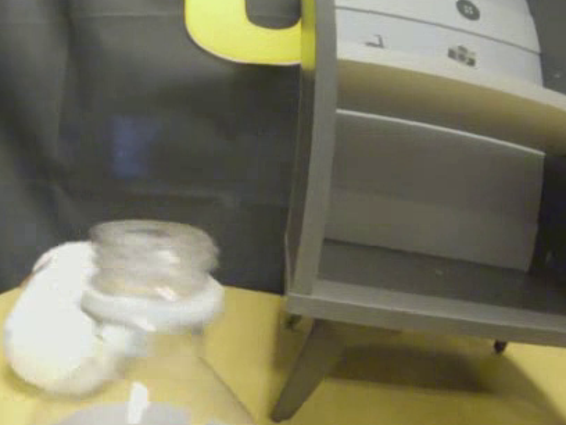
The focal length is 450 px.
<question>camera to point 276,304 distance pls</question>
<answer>~0.749 meters</answer>
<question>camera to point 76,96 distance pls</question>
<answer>~0.795 meters</answer>
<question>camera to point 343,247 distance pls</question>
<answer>~0.557 meters</answer>
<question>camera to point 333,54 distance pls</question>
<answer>~0.315 meters</answer>
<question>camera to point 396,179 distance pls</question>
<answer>~0.609 meters</answer>
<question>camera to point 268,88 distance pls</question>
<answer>~0.796 meters</answer>
